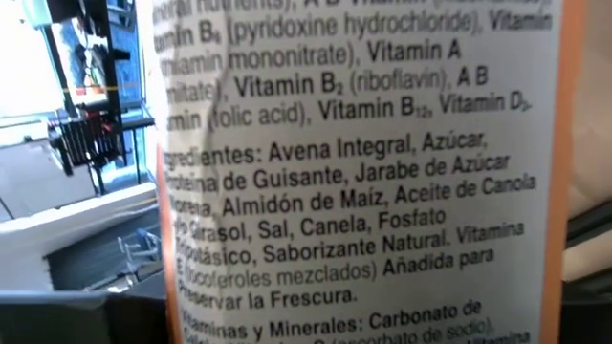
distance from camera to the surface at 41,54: 304.8 cm
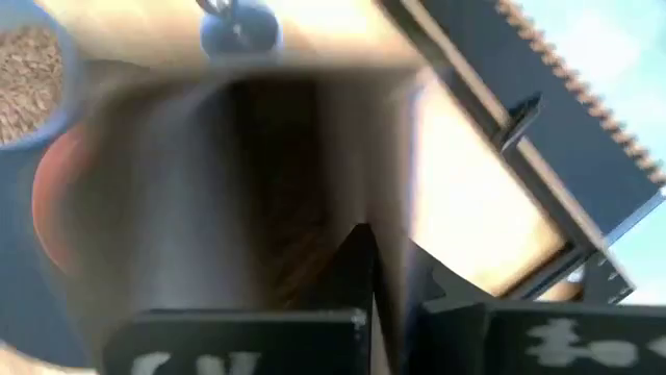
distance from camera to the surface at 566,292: 39.9 cm
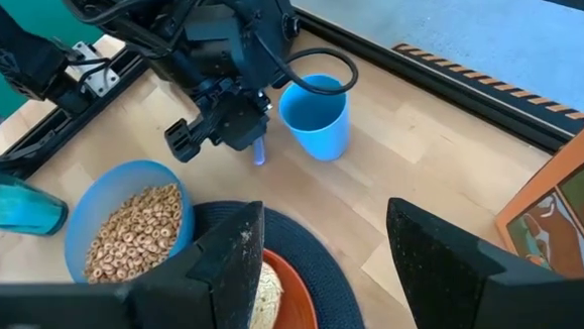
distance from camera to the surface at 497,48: 142.4 cm
